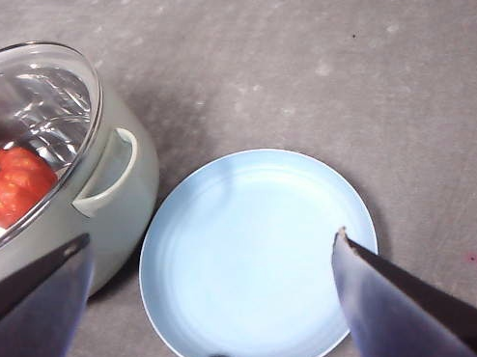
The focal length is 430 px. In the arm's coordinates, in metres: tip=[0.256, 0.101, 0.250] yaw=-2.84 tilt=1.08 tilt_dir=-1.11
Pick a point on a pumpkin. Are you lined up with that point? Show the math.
Pumpkin: at (8, 185)
Where the gripper would land, going straight down: below the image
Gap right in the image ≈ -0.220 m
Gap up in the image ≈ 0.157 m
Image right, in the arm's axes = (cos(yaw), sin(yaw)) = (cos(-2.84), sin(-2.84)) = (-0.955, -0.297)
Image up, in the arm's axes = (-sin(yaw), cos(yaw)) = (0.297, -0.955)
Move = gap right * image right + gap up * image up = -0.220 * (-0.955, -0.297) + 0.157 * (0.297, -0.955) = (0.257, -0.085) m
New position = tip + move = (0.256, 0.101) + (0.257, -0.085) = (0.513, 0.016) m
Distance to move = sqrt(0.257^2 + (-0.085)^2) = 0.271 m
Lined up (within 0.02 m)? 0.271 >= 0.02, so no
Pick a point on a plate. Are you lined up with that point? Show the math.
Plate: at (254, 221)
Where the gripper would land, going straight down: below the image
Gap right in the image ≈ -0.023 m
Gap up in the image ≈ 0.145 m
Image right, in the arm's axes = (cos(yaw), sin(yaw)) = (cos(-2.84), sin(-2.84)) = (-0.955, -0.297)
Image up, in the arm's axes = (-sin(yaw), cos(yaw)) = (0.297, -0.955)
Move = gap right * image right + gap up * image up = -0.023 * (-0.955, -0.297) + 0.145 * (0.297, -0.955) = (0.065, -0.132) m
New position = tip + move = (0.256, 0.101) + (0.065, -0.132) = (0.321, -0.031) m
Distance to move = sqrt(0.065^2 + (-0.132)^2) = 0.147 m
Lined up (within 0.02 m)? 0.147 >= 0.02, so no
